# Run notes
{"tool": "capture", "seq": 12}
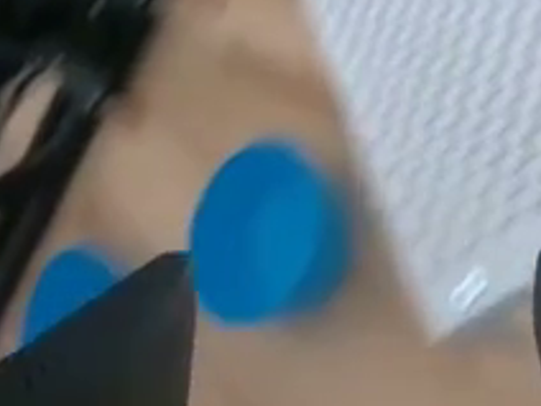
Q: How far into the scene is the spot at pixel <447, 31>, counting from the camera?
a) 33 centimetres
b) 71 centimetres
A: a)
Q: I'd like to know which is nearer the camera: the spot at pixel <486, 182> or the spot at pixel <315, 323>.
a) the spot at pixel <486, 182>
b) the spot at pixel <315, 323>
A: a)
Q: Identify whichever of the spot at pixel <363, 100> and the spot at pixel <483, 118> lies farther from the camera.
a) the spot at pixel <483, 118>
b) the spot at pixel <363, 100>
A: b)
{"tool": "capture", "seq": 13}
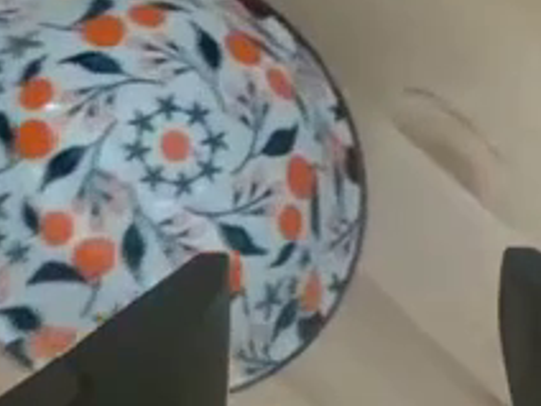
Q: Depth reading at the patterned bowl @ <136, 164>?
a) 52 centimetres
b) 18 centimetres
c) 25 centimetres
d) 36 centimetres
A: c)
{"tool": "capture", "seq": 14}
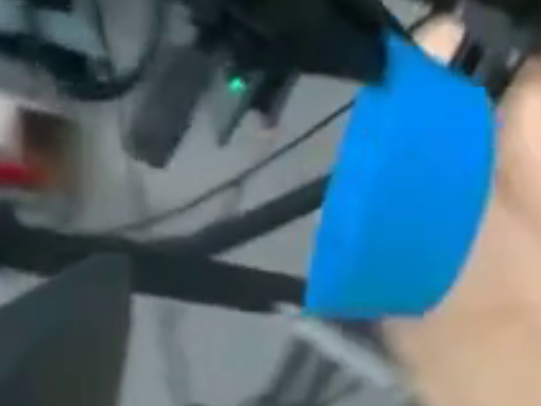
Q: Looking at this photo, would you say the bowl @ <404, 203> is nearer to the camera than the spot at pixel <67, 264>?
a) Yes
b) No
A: a)
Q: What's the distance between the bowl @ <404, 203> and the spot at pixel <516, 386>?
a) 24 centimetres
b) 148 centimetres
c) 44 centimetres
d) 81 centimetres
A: c)
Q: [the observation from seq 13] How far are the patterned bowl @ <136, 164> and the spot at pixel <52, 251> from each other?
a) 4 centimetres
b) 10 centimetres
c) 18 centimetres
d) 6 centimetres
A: a)
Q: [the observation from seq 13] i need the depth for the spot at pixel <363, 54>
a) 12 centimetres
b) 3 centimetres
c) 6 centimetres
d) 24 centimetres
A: d)
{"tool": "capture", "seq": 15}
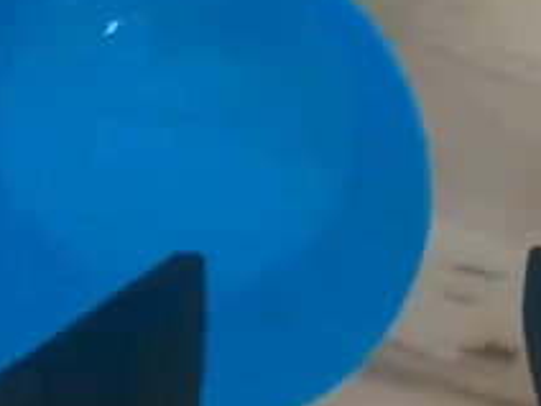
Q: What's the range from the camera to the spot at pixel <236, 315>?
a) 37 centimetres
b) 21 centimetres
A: b)
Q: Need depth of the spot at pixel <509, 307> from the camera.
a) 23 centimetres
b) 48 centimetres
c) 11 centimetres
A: a)
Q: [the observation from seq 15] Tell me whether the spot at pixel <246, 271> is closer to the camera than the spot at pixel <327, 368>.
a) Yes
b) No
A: b)
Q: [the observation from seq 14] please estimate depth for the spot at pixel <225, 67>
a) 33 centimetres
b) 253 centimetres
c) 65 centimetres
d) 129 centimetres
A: a)
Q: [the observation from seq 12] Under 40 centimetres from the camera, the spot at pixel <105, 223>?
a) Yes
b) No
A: b)
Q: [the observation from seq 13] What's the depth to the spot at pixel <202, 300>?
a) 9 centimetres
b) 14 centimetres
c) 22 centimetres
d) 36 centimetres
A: a)
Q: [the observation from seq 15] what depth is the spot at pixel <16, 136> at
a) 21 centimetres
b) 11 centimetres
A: a)
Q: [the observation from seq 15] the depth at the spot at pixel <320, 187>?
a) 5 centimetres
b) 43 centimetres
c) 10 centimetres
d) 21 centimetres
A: d)
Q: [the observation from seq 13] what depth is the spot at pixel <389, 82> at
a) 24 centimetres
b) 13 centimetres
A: a)
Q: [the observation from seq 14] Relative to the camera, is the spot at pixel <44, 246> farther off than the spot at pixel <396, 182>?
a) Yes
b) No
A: a)
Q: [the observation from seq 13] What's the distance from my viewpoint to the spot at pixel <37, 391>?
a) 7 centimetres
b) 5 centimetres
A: a)
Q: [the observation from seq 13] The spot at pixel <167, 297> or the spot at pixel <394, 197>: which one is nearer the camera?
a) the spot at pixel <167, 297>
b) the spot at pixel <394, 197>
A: a)
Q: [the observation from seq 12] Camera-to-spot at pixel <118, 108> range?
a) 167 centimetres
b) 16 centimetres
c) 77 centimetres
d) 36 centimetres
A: c)
